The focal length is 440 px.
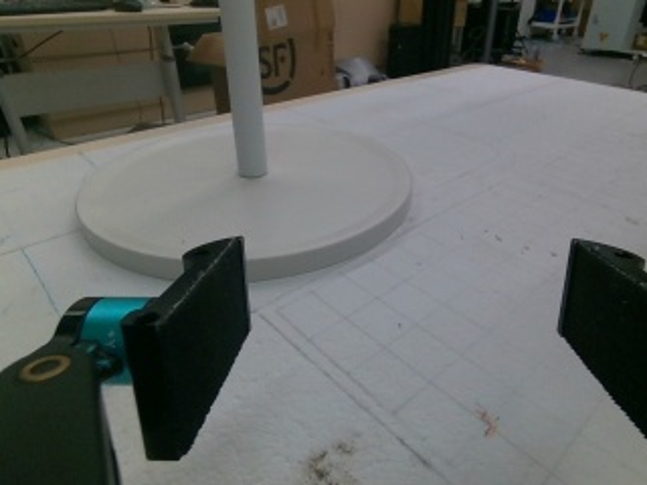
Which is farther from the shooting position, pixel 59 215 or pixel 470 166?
pixel 470 166

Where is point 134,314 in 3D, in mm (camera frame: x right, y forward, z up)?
(-30, 73, -12)

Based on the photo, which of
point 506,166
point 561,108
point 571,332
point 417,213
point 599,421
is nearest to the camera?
point 571,332

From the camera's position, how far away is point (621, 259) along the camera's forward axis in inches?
3.30

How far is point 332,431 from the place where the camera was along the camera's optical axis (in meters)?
0.146

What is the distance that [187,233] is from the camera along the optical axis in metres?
0.238

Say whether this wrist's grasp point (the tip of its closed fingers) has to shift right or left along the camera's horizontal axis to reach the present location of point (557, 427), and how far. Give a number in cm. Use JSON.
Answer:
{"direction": "right", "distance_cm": 6.0}

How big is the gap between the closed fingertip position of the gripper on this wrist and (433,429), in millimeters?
67

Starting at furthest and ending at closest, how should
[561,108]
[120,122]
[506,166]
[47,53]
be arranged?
[120,122], [47,53], [561,108], [506,166]

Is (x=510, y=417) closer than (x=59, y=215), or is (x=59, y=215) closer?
(x=510, y=417)

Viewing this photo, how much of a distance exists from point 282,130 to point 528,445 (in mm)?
303

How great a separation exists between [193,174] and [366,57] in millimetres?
2803

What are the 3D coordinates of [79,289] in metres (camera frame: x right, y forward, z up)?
(-0.114, 0.217, -0.022)

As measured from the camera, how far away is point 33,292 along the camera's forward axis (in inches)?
8.52

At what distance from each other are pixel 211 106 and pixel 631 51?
328.2cm

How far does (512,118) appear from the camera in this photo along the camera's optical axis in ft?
1.439

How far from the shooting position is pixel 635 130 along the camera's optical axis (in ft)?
1.319

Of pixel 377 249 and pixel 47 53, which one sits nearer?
pixel 377 249

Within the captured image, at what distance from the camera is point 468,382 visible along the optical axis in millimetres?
160

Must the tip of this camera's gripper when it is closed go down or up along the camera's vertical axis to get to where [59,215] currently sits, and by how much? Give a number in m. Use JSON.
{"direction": "up", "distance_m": 0.024}

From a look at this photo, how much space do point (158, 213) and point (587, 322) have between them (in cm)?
22.7

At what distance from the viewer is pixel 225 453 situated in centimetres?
14.2

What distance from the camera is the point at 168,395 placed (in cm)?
7.2

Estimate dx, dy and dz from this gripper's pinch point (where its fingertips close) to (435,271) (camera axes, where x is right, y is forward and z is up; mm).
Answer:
(38, 107, -7)

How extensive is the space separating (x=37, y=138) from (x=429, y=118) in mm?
2179

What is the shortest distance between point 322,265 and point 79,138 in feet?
7.500

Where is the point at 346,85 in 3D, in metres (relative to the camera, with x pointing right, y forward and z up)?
(0.136, 2.447, 0.876)
